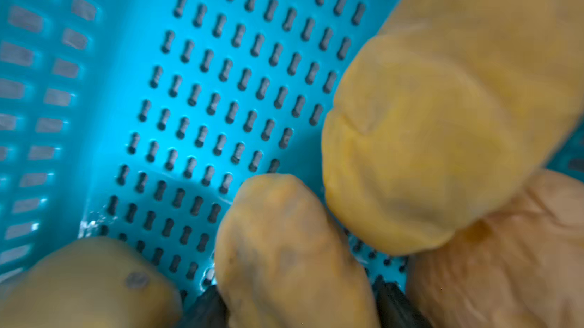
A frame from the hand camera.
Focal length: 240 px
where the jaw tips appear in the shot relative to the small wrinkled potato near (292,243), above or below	below
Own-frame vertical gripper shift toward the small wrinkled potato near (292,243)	up
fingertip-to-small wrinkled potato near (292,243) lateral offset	left by 3 mm
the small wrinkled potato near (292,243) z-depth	67 mm
